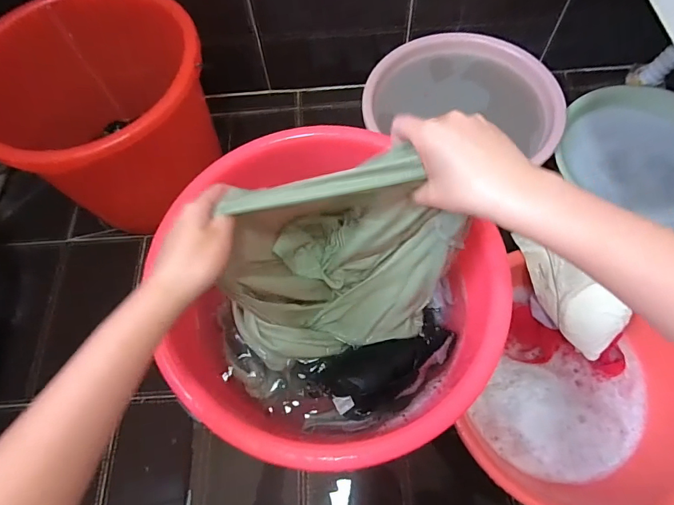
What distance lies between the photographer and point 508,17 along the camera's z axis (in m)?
0.823

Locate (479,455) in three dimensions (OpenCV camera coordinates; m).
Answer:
(0.178, 0.253, 0.516)

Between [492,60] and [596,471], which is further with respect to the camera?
[492,60]

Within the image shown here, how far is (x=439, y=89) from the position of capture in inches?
30.73

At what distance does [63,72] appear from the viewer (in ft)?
2.160

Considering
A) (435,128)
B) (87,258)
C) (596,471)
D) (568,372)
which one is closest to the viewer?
(435,128)

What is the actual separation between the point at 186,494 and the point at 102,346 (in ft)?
1.681

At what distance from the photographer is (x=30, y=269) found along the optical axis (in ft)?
2.587

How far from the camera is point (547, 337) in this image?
2.161 ft

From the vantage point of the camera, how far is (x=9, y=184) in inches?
34.51

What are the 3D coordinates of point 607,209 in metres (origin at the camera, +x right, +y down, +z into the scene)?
(0.170, -0.027, 0.259)

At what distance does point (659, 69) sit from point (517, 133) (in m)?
0.330

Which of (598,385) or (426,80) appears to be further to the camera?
(426,80)

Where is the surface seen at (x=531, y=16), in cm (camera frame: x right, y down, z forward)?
(38.6, -46.8, 82.2)

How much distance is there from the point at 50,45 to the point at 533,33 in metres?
0.871

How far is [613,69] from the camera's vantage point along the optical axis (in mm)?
904

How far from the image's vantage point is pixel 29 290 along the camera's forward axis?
78.2cm

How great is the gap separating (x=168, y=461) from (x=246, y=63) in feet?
2.486

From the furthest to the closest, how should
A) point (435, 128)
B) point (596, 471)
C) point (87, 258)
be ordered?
1. point (87, 258)
2. point (596, 471)
3. point (435, 128)

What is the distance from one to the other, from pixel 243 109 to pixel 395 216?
673 mm

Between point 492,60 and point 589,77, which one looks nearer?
point 492,60

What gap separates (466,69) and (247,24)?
1.423 ft

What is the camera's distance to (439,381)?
0.447m
